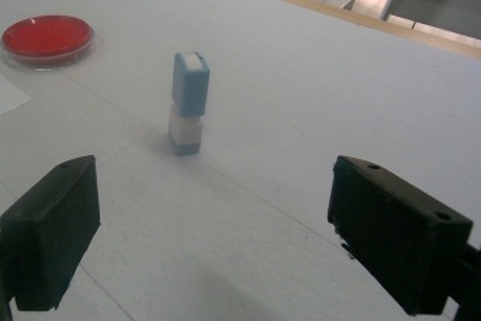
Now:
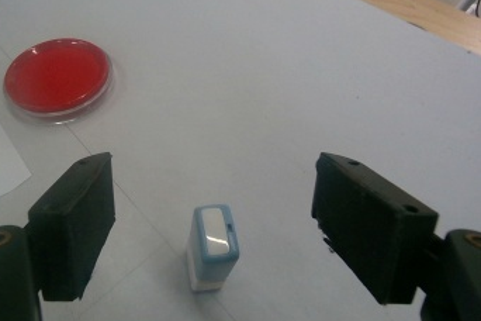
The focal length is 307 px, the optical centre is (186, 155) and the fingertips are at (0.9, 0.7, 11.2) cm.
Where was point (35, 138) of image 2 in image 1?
[31, 77]
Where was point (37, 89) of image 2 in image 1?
[32, 43]
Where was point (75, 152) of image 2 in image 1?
[68, 85]
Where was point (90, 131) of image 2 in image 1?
[79, 73]
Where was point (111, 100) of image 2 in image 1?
[94, 55]
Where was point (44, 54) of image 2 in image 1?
[36, 23]
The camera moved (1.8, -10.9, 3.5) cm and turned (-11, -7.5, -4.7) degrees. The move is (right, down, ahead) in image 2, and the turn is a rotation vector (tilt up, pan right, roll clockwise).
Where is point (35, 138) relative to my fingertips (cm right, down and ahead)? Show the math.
Same point in image 1: (31, 77)
Lens distortion: small
Corrected for the turn = (31, 77) rotated by (11, 7.5, 4.7) degrees = (79, 5)
Shift in y = 5 − 138 = -133 px
Pixels from centre = 5 − 155 = -150 px
Depth = (focal length × move down − pixels from centre × move ahead) / shift = (307 × (-10.9) − (-150) × 3.5) / (-133) = (-3346.3 − (-525)) / (-133) = -2821.3 / (-133) = 21.2 cm
Right of the camera = (x − centre x) × depth / focal length = (35 − 186) × 21.2 / 307 = -10.4 cm
Down from the camera = (y − centre y) × depth / focal length = (138 − 155) × 21.2 / 307 = -1.2 cm
From the fingertips = (right, down, depth) − fingertips = (-10.4, -1.2, 21.2) − (0.9, 0.7, 11.2) = (-11.3, -1.9, 10.0) cm
If I closed now, would that point be between the fingertips? no
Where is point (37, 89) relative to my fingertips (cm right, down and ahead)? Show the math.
Same point in image 1: (32, 43)
Lens distortion: small
Corrected for the turn = (32, 43) rotated by (11, 7.5, 4.7) degrees = (80, -33)
Shift in y = -33 − 89 = -122 px
Pixels from centre = -33 − 155 = -188 px
Depth = (focal length × move down − pixels from centre × move ahead) / shift = (307 × (-10.9) − (-188) × 3.5) / (-122) = (-3346.3 − (-658)) / (-122) = -2688.3 / (-122) = 22.0 cm
Right of the camera = (x − centre x) × depth / focal length = (37 − 186) × 22.0 / 307 = -10.7 cm
Down from the camera = (y − centre y) × depth / focal length = (89 − 155) × 22.0 / 307 = -4.7 cm
From the fingertips = (right, down, depth) − fingertips = (-10.7, -4.7, 22.0) − (0.9, 0.7, 11.2) = (-11.6, -5.4, 10.8) cm
If I closed now, would that point be between the fingertips? no
